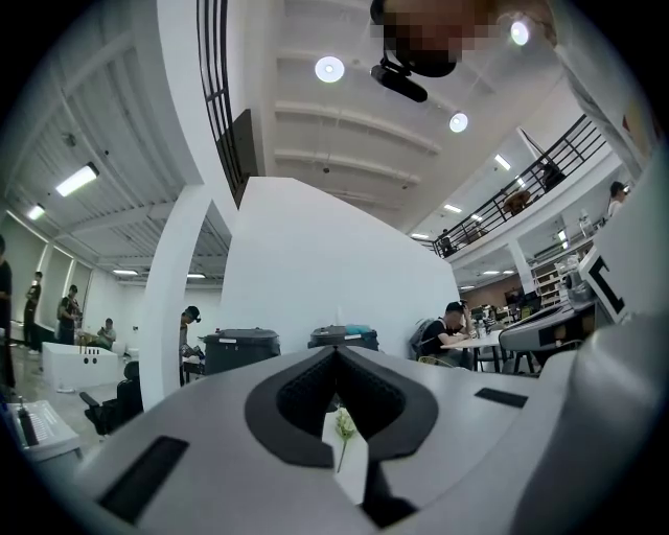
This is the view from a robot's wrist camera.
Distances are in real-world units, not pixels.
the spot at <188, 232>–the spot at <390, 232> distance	288.1 centimeters
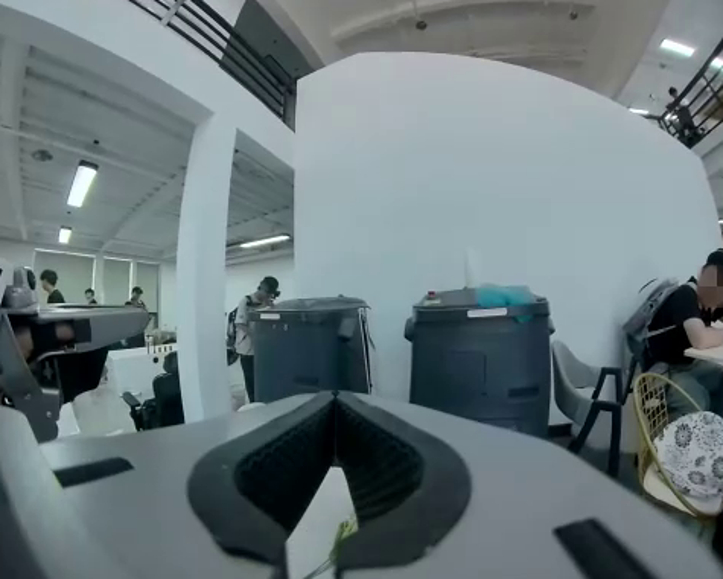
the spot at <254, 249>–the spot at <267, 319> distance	460.5 centimeters
